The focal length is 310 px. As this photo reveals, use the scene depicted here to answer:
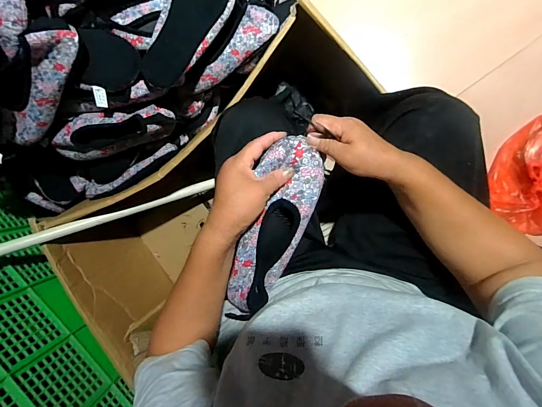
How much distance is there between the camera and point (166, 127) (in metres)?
0.593

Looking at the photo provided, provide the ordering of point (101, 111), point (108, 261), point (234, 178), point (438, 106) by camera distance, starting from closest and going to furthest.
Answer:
point (234, 178), point (438, 106), point (101, 111), point (108, 261)

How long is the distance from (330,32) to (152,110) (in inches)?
13.73

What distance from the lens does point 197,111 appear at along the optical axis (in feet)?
2.172

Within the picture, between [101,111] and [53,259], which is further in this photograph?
[53,259]

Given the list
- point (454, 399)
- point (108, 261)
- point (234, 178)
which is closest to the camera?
point (454, 399)

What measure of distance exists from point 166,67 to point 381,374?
0.535 m

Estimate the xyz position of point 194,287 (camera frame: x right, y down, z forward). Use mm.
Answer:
(-93, 102, 379)

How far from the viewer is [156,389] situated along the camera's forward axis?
32.1 cm

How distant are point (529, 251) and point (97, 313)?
2.598 feet

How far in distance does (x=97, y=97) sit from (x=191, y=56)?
0.179 meters

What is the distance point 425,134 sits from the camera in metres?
0.411

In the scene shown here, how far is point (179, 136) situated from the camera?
27.40 inches

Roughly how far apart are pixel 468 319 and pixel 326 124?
0.917 ft

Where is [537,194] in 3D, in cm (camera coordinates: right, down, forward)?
(63.9, -2.1, 74.3)

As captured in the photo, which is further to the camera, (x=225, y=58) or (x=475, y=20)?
(x=475, y=20)

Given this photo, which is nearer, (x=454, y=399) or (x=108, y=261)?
(x=454, y=399)

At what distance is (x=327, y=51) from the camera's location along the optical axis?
0.734 metres

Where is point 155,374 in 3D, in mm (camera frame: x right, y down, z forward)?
(-128, 189, 345)

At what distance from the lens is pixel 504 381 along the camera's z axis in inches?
10.17

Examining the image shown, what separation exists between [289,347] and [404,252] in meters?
0.243

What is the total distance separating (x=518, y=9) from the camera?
2.552 feet

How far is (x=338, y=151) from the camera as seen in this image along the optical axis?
38.6cm
